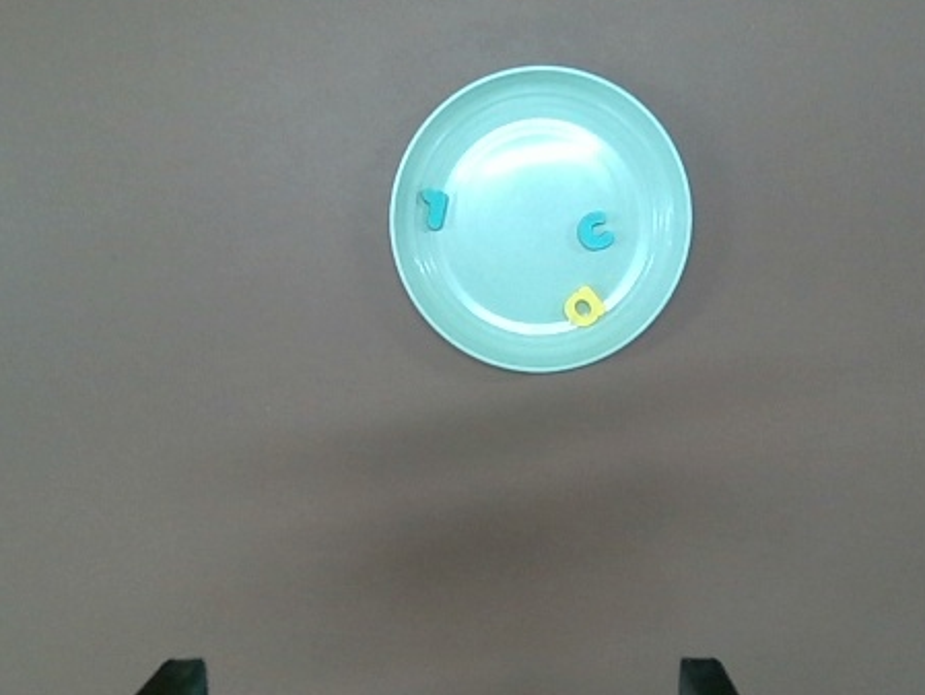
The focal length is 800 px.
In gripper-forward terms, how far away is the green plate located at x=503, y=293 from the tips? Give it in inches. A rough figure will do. 15 in
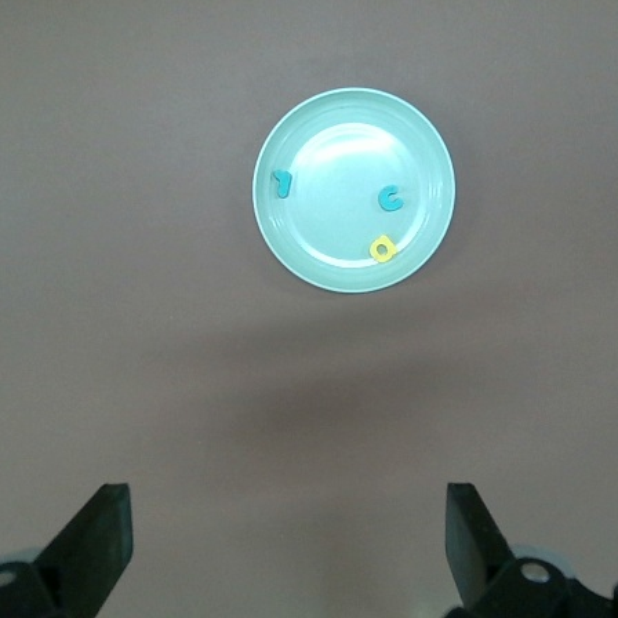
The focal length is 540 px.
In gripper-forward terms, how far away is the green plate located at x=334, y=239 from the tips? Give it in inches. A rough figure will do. 15 in
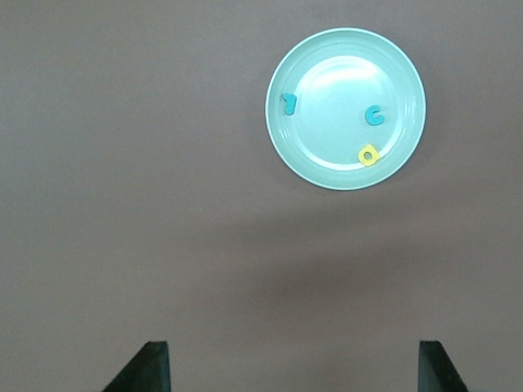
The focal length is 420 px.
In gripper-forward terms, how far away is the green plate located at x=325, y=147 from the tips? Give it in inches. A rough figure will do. 15 in
